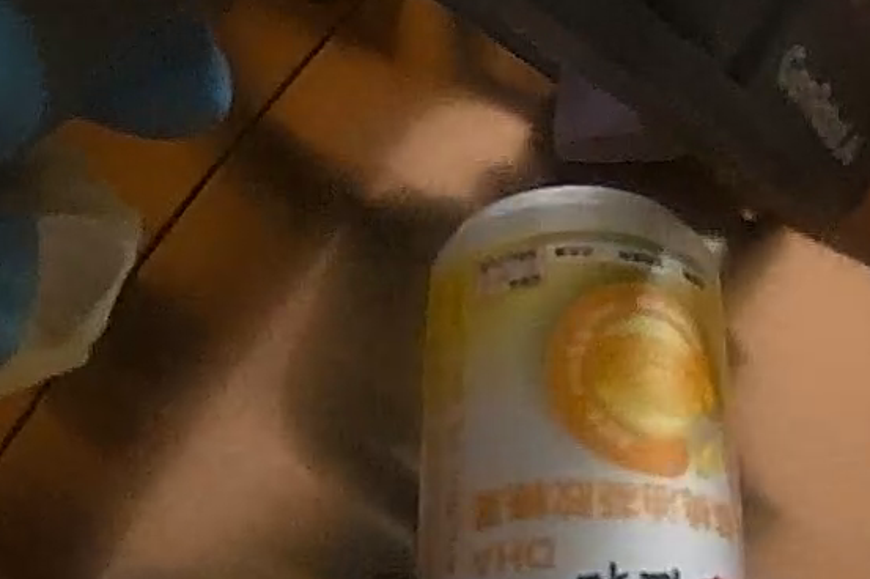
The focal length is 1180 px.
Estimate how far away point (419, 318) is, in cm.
21.5
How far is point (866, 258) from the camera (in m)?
0.219
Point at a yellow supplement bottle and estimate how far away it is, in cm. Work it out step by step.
Pixel: (576, 457)
Edges: (417, 563), (744, 553)
Size in the image = √((744 − 417)² + (563 − 553)²) = 327 px
Physical size ≈ 3.7 cm
Depth = focal length × physical size / size in the image = 1180 × 3.7 / 327 = 13.4 cm
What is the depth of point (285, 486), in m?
0.199
